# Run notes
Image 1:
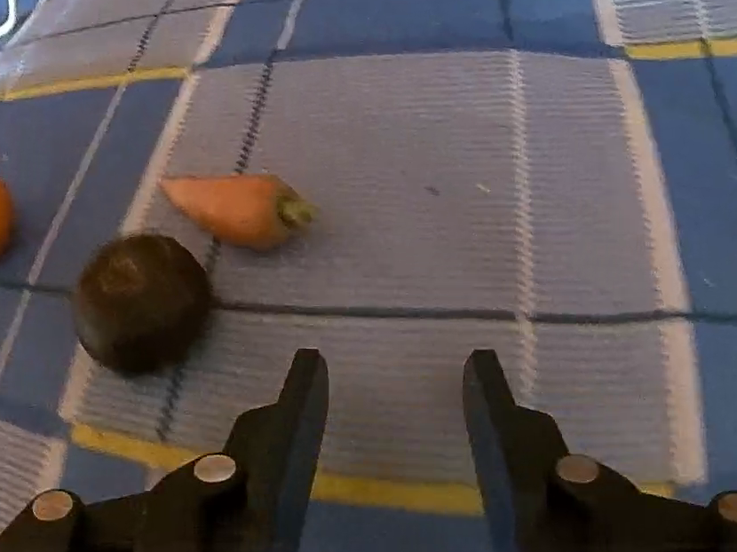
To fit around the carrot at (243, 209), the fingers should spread 2.2 cm.
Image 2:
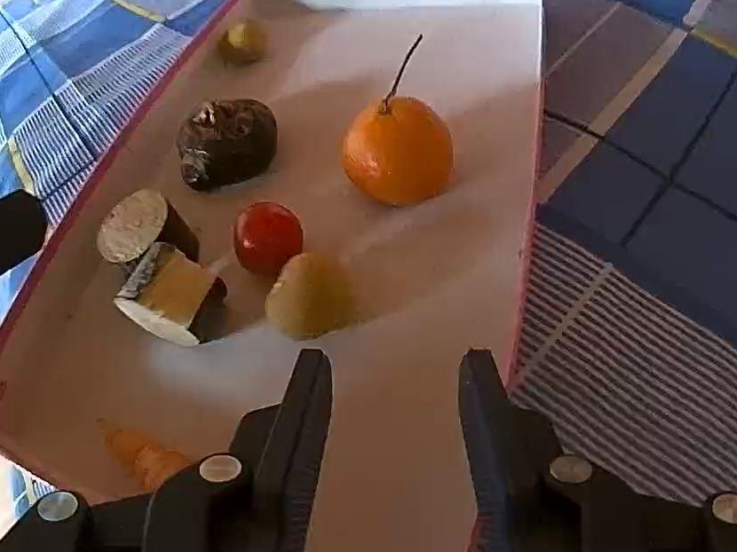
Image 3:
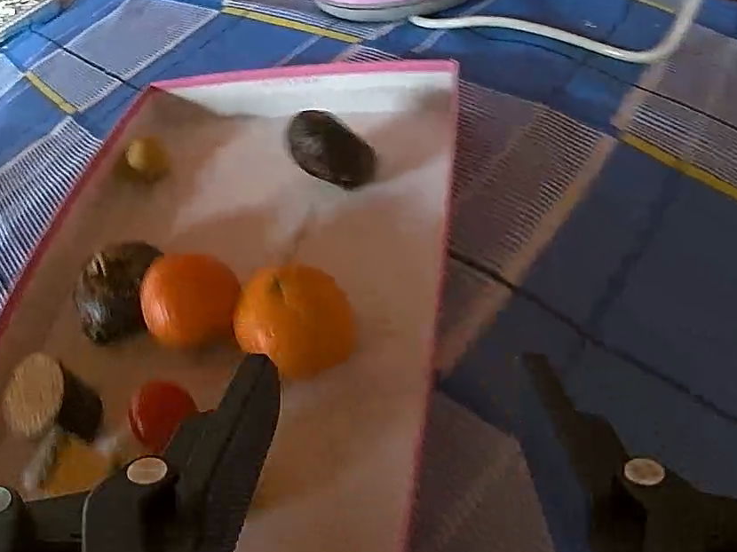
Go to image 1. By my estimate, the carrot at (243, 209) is 15.4 cm from the camera.
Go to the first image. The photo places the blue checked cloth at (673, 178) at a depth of 15.5 cm.
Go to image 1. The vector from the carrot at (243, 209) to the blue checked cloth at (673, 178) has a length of 13.1 cm.
